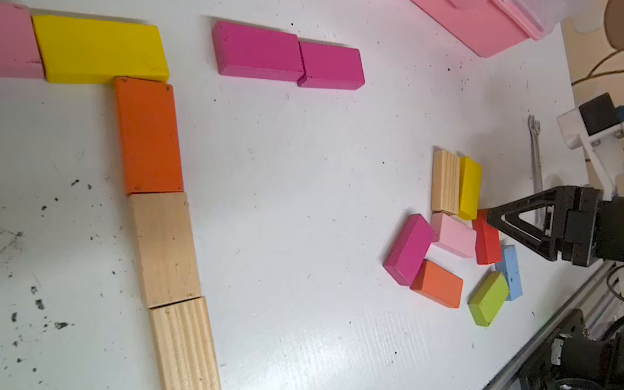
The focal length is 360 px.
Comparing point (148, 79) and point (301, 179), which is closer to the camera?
point (148, 79)

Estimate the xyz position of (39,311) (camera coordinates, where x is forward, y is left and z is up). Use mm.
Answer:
(193, 135, -56)

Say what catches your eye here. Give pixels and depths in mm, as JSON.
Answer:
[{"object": "orange block", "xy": [149, 133], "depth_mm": 220}, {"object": "yellow block", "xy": [102, 48], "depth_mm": 216}, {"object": "small wrench", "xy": [535, 160], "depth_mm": 480}]

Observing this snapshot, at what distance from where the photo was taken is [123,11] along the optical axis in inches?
9.38

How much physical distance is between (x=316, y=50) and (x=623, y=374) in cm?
46.4

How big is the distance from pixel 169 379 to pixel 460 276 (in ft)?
0.95

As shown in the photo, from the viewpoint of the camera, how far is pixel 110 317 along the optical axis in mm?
207

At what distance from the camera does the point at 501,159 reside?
0.44 metres

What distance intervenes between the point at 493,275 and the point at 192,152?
0.34 meters

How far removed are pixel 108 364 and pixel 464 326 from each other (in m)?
0.32

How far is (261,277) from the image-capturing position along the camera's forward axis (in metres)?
0.25

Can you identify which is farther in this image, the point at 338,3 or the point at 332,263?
the point at 338,3

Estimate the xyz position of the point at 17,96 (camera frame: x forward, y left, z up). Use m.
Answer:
(0.206, 0.146, 0.045)

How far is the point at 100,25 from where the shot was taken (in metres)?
0.22

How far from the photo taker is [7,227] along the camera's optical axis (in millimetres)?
193

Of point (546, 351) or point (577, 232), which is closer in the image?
point (577, 232)

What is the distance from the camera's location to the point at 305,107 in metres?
0.29

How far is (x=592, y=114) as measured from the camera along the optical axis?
1.080 feet
